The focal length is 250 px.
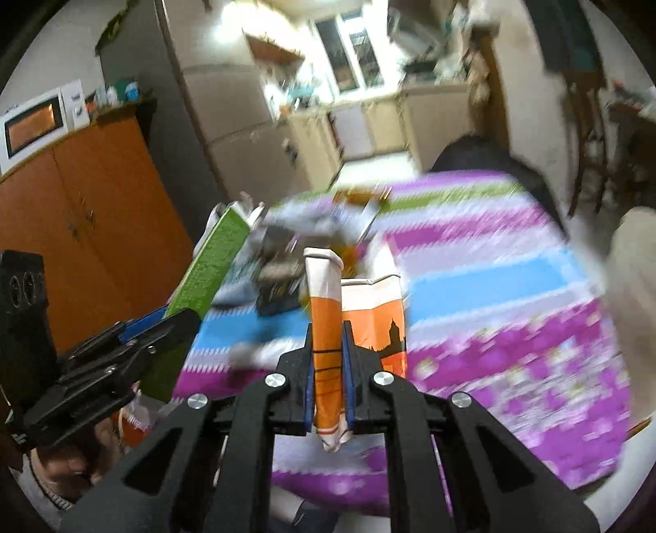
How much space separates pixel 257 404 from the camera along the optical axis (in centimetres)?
6.5

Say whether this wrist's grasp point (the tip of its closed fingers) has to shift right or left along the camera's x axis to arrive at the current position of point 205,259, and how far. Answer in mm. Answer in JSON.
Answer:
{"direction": "left", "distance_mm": 91}

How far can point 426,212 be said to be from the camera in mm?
389

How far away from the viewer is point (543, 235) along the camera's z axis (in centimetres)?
25.6

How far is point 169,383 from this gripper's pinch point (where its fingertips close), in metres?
0.12

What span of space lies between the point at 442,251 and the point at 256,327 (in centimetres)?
25.1

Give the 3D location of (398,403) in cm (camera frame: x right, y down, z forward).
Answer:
(2.0, 3.9, 6.6)

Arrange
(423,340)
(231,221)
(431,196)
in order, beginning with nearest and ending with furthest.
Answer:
(231,221)
(423,340)
(431,196)

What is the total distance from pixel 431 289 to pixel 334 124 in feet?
10.21

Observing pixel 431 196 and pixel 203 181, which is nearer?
pixel 431 196

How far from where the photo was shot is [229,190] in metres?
0.91

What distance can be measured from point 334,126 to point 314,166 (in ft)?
4.14

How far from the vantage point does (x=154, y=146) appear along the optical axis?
804mm

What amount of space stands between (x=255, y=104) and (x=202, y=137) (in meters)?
0.43

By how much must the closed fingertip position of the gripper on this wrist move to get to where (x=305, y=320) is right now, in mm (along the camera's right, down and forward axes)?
(-29, 18, 147)

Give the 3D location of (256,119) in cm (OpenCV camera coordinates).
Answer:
(-36.3, -74.6, 103.8)

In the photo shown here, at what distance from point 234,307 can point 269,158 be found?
1.04 m

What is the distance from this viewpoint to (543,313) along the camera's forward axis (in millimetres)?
178

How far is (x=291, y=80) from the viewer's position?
8.840 ft

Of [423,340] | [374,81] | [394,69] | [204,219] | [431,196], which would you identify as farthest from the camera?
[374,81]

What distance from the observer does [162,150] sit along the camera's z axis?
813 millimetres

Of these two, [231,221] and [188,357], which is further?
[188,357]

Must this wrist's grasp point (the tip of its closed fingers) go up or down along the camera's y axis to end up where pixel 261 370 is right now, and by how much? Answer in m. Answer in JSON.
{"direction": "down", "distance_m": 0.065}

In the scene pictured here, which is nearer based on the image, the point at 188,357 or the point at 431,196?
the point at 188,357

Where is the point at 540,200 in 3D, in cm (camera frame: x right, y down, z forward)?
(100.4, -33.8, 84.5)

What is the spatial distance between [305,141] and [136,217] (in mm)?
1440

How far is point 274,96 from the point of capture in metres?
2.41
